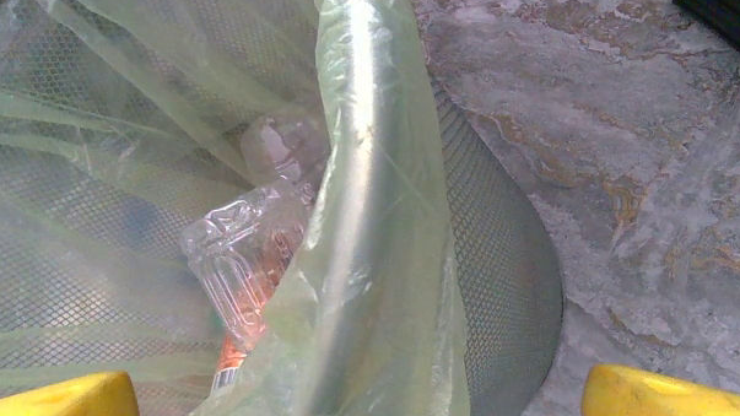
In the gripper's own coordinates, how far up or down is the bin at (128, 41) from its approach axis, in mm? Just the number. Positive means down.
Answer:
-48
Is the bin located on the left relative to the gripper in this image? (Y/N)
Answer:
Y
How far away along the pointing direction is the bin from the gripper fingertips, in mm? Just the number.
Answer:
172
